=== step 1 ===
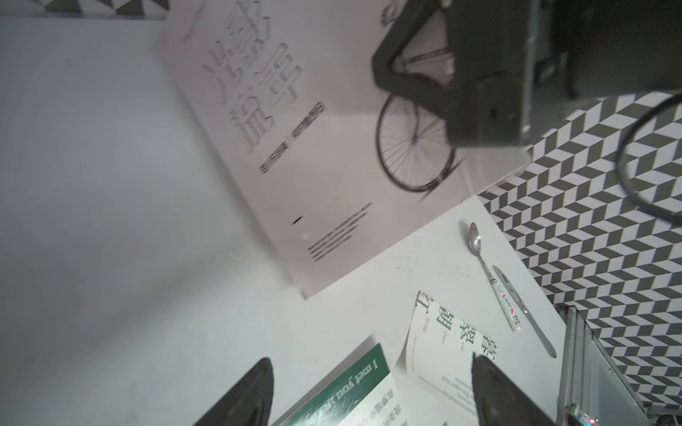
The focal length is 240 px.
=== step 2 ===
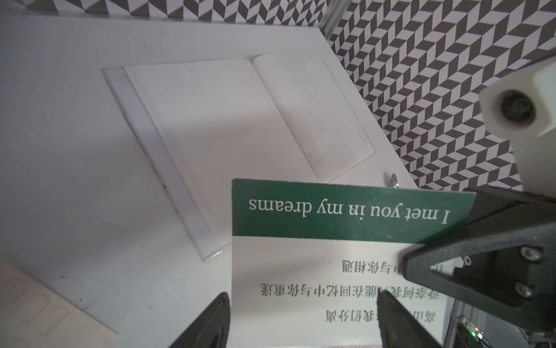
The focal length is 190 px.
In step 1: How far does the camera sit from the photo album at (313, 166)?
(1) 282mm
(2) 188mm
2

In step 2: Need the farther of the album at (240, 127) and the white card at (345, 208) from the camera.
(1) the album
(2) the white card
1

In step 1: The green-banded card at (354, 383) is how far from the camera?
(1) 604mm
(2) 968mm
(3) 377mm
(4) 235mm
4

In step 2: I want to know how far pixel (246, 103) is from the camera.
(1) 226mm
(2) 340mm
2

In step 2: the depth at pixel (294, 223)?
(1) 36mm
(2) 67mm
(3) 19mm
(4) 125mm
4

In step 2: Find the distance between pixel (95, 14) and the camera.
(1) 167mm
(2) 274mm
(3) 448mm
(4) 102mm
2

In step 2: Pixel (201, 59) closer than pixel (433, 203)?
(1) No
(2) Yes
1

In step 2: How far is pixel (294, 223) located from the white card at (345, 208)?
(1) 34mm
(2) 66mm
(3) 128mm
1

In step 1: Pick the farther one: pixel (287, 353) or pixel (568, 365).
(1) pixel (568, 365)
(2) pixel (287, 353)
1

